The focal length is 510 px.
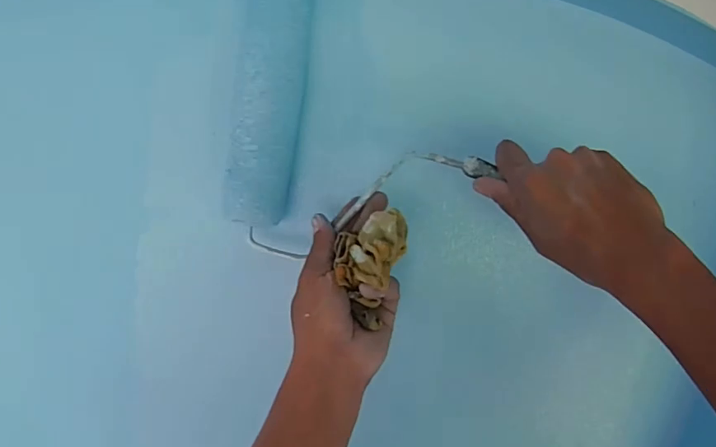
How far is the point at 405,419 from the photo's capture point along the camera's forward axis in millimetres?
515

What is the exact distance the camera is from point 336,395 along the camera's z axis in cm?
33.0

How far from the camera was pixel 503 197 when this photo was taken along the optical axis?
352 mm

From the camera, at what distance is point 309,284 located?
0.372 m

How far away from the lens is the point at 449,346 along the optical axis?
0.503 m

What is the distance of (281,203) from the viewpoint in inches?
17.58

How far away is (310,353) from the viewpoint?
33.9cm
